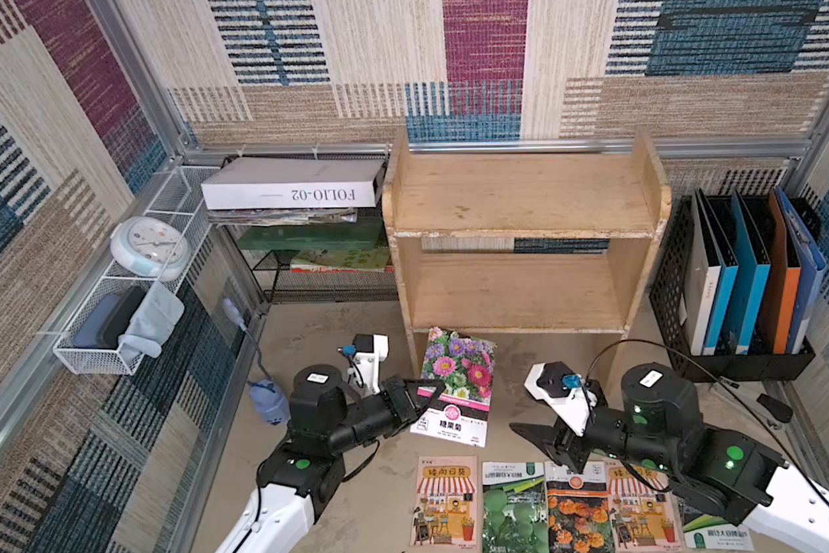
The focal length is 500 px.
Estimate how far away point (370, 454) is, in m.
0.692
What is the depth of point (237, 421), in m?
1.027
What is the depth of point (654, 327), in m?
1.177
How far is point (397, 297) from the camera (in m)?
0.827
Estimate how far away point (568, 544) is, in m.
0.854
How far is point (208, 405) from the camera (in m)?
1.053
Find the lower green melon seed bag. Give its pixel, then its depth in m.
(515, 526), 0.874 m
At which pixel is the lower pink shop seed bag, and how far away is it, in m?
(445, 512), 0.892 m
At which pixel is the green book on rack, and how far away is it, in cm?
(316, 244), 95.3 cm
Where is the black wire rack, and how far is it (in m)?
(341, 253), 1.039 m
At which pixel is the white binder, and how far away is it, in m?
(703, 286), 0.873 m
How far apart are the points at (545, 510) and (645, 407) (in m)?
0.468
